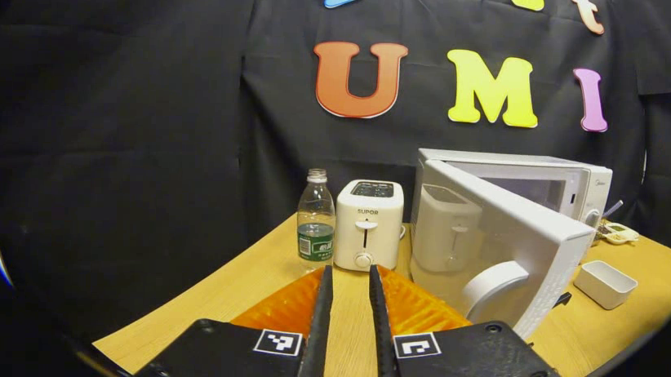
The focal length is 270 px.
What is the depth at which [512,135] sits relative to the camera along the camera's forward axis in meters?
0.715

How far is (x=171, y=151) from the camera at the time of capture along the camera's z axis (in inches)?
23.91

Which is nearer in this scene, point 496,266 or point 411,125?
point 496,266

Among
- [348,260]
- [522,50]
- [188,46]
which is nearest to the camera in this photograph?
[348,260]

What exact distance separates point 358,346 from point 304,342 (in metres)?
0.256

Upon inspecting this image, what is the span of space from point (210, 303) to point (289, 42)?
33.33 inches

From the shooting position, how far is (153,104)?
528 mm

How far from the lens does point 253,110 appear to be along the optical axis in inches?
30.69

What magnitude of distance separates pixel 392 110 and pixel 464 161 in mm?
448

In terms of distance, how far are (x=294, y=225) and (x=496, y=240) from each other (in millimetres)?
547

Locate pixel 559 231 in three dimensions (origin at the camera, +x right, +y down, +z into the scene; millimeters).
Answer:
(112, 31, 95)

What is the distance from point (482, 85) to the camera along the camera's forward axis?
70.0 centimetres

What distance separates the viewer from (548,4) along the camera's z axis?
0.524 meters

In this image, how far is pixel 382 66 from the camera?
0.736 meters

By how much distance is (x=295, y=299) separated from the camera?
11.3 cm

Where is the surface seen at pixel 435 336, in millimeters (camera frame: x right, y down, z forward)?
(31, 58, 69)

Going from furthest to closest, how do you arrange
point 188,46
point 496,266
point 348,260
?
point 188,46, point 348,260, point 496,266

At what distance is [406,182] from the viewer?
0.802 m

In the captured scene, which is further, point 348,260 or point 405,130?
point 405,130

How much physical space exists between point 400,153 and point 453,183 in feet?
1.756

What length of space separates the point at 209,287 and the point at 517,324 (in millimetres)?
396

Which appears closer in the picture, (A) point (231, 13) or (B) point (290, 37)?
(A) point (231, 13)

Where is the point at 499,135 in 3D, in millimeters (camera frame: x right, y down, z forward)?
(541, -187, 725)
